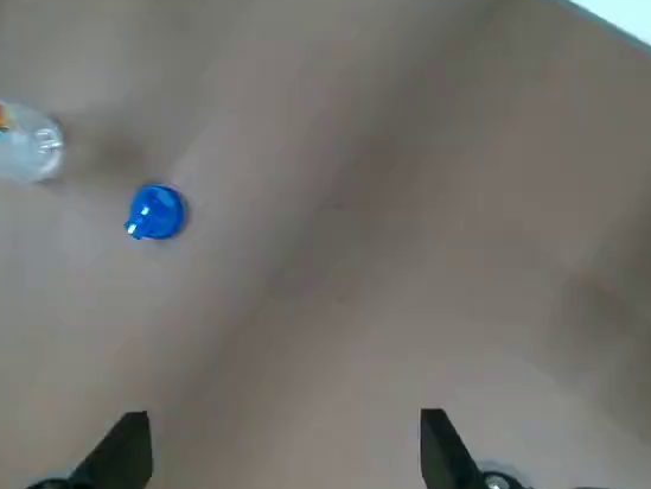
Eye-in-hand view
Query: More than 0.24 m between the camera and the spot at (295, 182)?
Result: Yes
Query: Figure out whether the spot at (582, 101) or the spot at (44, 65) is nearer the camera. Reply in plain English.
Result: Closer: the spot at (582, 101)
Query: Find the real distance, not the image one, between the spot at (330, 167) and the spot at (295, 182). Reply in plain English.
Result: Straight line: 0.042 m.
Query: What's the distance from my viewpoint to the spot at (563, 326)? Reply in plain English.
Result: About 0.478 m from the camera.
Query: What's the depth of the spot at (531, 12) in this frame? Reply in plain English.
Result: The camera is 0.487 m from the spot at (531, 12).
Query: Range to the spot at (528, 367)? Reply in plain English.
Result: Roughly 0.482 m.
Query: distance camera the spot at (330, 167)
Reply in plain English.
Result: About 0.518 m.
